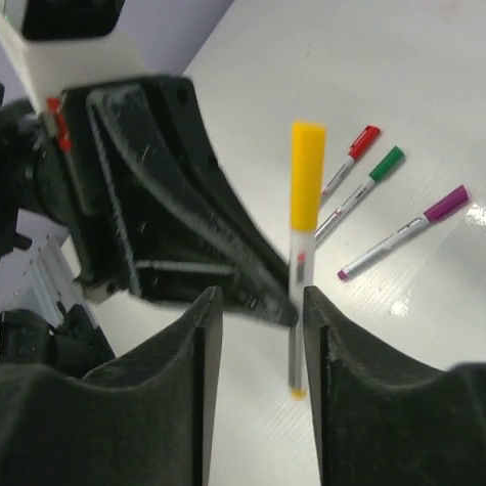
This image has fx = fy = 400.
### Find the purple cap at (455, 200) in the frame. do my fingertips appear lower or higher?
lower

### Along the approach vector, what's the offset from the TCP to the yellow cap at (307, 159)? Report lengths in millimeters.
about 33 mm

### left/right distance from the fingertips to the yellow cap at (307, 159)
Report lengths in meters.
right by 0.016 m

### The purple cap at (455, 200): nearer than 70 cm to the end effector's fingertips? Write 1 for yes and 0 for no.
1

